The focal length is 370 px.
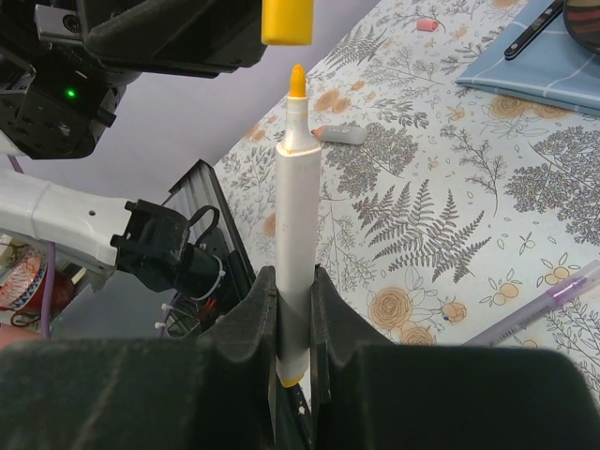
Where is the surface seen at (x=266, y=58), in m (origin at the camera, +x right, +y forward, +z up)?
(-0.060, 0.657, 0.305)

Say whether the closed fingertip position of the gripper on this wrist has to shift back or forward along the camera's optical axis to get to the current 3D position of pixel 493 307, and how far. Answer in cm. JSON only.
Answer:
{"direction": "forward", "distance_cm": 13.2}

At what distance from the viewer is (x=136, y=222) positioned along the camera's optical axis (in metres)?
0.41

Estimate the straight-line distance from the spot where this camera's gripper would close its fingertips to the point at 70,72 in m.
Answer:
0.20

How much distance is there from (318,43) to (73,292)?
73.3 cm

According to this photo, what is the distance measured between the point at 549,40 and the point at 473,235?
0.23m

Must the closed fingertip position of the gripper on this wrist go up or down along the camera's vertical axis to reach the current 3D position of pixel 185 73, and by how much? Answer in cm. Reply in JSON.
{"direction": "up", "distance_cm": 8.4}

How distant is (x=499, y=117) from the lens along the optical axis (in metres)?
0.36

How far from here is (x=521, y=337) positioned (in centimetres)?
26.0

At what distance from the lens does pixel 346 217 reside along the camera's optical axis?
1.386ft

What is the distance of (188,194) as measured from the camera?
70.2 cm

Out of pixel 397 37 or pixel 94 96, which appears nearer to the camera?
pixel 94 96

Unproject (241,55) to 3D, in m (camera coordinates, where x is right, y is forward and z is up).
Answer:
(-0.022, 0.139, 0.066)

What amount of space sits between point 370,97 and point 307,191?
45.1cm

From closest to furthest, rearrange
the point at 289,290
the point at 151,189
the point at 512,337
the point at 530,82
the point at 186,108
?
1. the point at 289,290
2. the point at 512,337
3. the point at 530,82
4. the point at 186,108
5. the point at 151,189

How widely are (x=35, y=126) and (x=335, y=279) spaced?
0.933 feet

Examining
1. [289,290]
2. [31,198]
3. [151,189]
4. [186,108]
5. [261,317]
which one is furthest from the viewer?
[151,189]

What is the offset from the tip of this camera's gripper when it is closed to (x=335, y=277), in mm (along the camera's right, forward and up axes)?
(38, 240, -32)

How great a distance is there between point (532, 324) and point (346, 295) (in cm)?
16.2

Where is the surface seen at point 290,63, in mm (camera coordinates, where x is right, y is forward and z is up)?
(-19, 676, 306)

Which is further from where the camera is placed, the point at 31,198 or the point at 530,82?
the point at 31,198

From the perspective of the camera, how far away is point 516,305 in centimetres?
27.3

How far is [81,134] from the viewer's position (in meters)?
0.24

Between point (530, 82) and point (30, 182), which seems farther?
point (30, 182)

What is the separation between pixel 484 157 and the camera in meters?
0.35

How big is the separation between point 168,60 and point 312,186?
0.08 meters

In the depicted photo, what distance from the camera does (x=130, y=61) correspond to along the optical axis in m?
0.13
